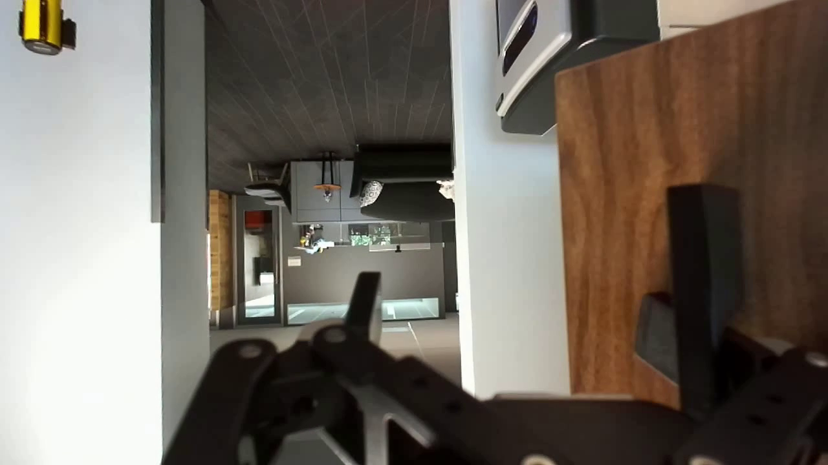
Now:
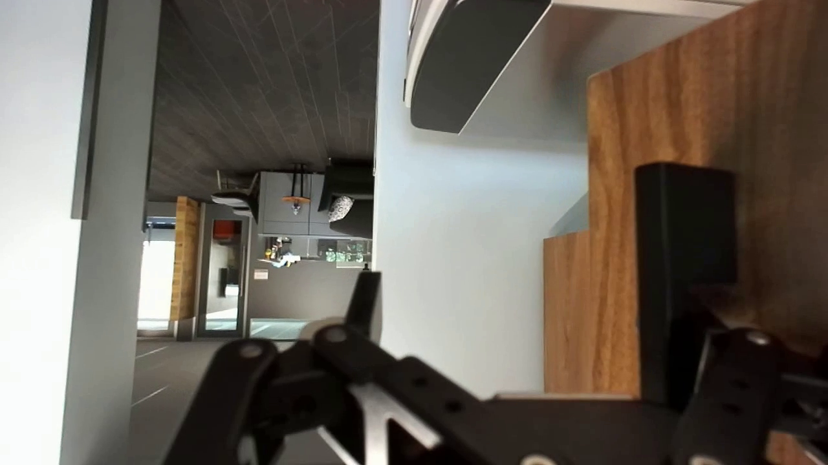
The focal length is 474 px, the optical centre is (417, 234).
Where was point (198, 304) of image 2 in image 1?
[237, 293]
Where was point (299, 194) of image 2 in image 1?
[330, 181]
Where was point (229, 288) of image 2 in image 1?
[263, 276]
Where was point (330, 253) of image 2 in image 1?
[354, 237]
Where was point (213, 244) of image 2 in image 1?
[246, 234]
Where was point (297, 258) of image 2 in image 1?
[331, 244]
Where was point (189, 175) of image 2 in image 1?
[222, 170]
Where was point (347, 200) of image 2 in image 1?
[377, 185]
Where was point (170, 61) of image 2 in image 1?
[208, 63]
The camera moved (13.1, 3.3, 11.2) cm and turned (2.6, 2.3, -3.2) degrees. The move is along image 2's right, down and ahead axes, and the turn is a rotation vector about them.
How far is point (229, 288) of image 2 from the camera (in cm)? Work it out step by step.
Match in image 1: (263, 276)
Lens distortion: small
With the camera's turn undone = (263, 276) rotated by (-2.6, -2.3, 3.2) degrees = (238, 289)
Shift in x = 238 − 229 = 9 px, too small to triangulate
Estimated depth ≈ 745.8 cm
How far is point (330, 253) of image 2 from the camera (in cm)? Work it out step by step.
Match in image 1: (354, 237)
Lens distortion: small
With the camera's turn undone = (354, 237) rotated by (-2.6, -2.3, 3.2) degrees = (334, 255)
Shift in x = 334 − 330 = 4 px, too small to triangulate
Estimated depth ≈ 674.3 cm
